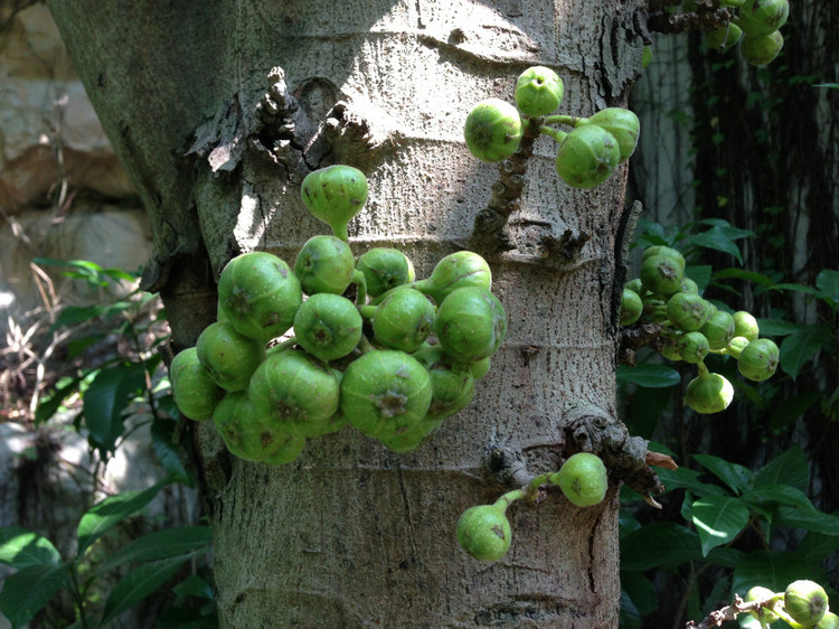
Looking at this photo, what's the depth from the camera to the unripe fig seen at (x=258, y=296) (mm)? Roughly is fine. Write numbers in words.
four hundred twenty-five millimetres
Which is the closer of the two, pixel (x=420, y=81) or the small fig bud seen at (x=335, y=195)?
the small fig bud seen at (x=335, y=195)
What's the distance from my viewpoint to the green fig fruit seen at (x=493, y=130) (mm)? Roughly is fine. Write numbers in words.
four hundred fifty-nine millimetres
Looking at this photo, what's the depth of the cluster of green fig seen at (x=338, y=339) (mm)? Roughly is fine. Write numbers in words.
four hundred twenty-one millimetres
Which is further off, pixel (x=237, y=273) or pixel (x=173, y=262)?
pixel (x=173, y=262)
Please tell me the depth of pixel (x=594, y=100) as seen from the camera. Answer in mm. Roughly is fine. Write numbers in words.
five hundred seventy-six millimetres
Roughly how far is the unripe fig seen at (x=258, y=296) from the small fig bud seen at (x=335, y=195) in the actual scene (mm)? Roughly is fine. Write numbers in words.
sixty-one millimetres
